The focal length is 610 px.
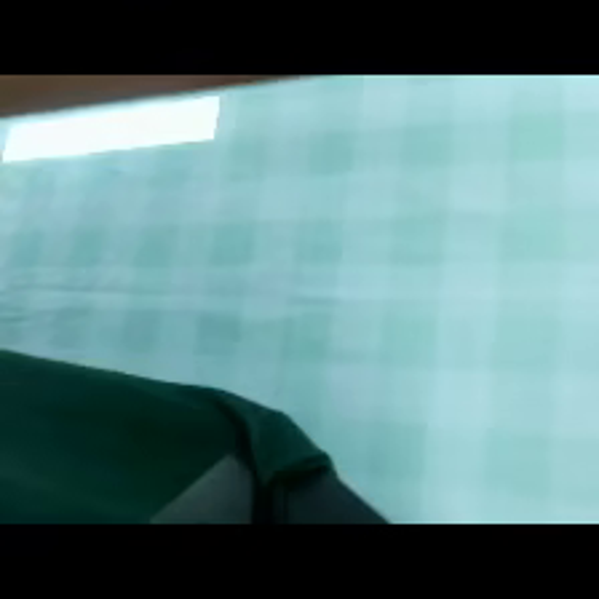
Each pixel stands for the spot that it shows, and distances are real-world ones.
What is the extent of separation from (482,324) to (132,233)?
0.33 metres

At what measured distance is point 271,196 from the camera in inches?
21.13

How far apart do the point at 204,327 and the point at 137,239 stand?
0.12 meters

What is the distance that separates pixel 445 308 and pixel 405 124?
0.16 m

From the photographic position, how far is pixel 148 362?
54.0cm

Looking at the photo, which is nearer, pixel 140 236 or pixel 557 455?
pixel 557 455

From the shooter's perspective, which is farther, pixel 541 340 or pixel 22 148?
pixel 22 148

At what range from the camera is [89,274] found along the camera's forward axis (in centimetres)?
58.7

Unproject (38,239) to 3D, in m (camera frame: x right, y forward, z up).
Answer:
(-0.224, 0.621, 0.095)

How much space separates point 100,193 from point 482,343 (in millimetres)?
387

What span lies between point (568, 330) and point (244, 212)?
276mm

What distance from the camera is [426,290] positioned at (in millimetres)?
465

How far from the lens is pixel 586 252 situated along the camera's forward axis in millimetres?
427

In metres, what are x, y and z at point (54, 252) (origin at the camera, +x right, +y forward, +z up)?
(-0.204, 0.609, 0.080)

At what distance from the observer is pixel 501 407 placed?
42.3 cm

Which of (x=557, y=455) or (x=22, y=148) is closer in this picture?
(x=557, y=455)

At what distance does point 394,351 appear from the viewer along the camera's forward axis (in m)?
0.46

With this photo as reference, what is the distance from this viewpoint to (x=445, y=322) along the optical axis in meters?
0.45

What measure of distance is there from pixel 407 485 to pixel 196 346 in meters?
0.21

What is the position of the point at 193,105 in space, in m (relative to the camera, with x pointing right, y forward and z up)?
(-0.063, 0.586, 0.217)

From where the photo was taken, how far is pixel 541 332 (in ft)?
1.40
